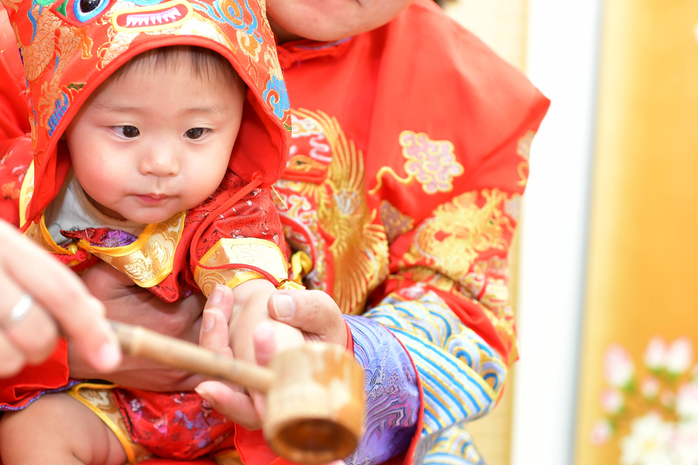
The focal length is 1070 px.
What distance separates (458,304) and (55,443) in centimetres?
48

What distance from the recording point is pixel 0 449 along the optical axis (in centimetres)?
101

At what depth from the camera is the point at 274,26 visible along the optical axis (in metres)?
1.24

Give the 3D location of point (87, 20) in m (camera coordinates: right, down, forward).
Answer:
(-0.22, -0.18, 0.91)

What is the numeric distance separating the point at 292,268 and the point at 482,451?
5.87ft

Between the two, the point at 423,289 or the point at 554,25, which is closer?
the point at 423,289

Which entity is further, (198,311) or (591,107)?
(591,107)

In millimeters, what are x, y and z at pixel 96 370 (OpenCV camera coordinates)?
(-215, 117, 896)

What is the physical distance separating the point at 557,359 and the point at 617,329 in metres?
0.22

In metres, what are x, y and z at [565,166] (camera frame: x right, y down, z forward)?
(0.71, -0.21, 3.60)

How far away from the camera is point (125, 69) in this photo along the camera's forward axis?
921mm

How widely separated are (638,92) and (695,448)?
111 cm

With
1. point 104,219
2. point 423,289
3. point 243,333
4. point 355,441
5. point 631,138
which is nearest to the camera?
point 355,441

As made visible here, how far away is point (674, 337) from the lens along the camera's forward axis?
130 inches

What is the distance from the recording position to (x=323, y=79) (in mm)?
1276

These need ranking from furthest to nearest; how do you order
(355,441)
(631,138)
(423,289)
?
(631,138) > (423,289) > (355,441)

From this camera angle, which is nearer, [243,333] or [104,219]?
[243,333]

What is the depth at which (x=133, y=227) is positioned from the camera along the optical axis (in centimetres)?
102

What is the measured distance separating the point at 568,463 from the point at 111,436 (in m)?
2.77

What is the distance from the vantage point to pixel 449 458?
1293 millimetres

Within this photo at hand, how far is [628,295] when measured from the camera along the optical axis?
3.44m

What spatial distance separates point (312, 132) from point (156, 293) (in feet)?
1.00

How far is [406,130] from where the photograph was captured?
1.28 meters
